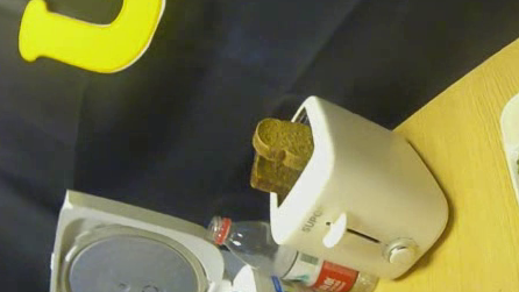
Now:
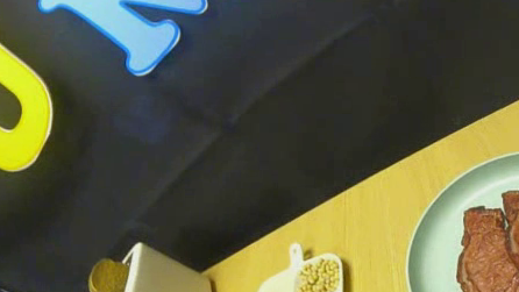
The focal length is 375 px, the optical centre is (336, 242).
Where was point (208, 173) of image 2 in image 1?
[383, 15]
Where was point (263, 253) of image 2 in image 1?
[479, 84]
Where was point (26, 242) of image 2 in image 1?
[140, 161]
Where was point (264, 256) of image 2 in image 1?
[484, 86]
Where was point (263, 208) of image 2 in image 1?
[454, 52]
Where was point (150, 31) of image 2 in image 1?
out of view
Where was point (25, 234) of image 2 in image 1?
[138, 151]
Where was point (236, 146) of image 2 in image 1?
out of view
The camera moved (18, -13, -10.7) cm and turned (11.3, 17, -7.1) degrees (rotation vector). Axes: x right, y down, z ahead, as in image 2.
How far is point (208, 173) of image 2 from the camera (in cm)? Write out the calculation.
Match in image 1: (383, 15)
Lens distortion: too large to triangulate
Depth by eye ~ 59.7 cm
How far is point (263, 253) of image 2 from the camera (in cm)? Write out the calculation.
Match in image 1: (479, 84)
Lens distortion: too large to triangulate
Depth by eye ~ 57.9 cm
